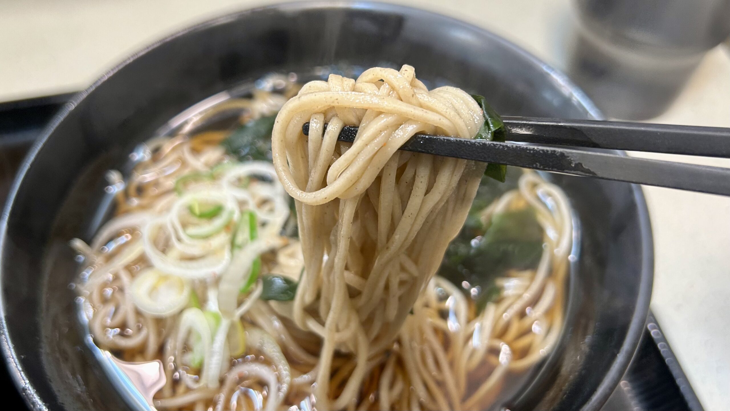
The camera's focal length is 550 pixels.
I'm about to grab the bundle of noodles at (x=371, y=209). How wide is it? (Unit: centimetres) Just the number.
4.8

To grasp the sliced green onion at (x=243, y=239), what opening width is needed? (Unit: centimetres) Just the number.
1.1

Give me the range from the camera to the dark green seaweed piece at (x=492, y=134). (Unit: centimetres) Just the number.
13.7

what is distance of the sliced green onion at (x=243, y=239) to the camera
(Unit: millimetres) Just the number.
213

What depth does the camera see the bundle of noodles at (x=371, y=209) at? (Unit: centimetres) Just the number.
15.3

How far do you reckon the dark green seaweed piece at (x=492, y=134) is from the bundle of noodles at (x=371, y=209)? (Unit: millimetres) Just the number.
39

